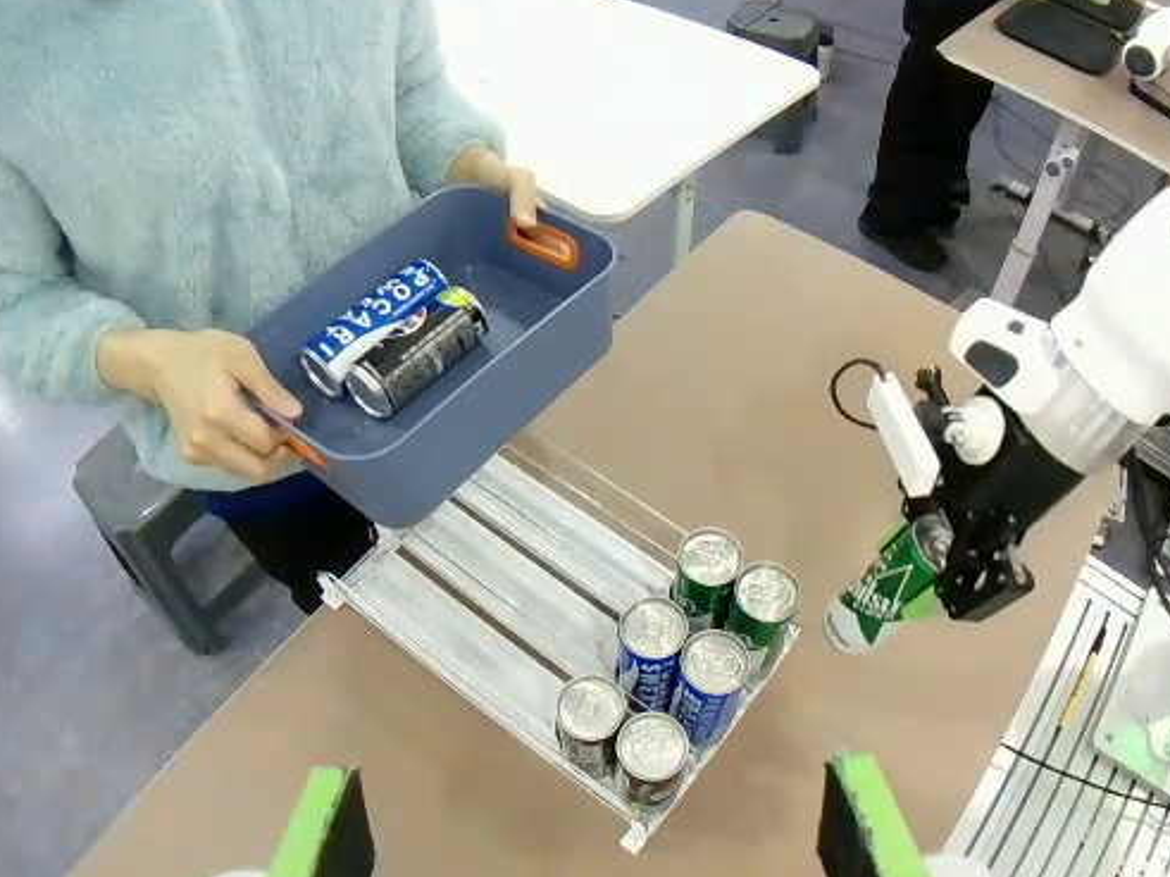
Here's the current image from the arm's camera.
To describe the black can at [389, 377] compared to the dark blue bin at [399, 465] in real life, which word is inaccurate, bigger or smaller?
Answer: bigger
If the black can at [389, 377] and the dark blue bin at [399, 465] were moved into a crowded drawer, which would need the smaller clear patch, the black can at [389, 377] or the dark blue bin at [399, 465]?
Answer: the black can
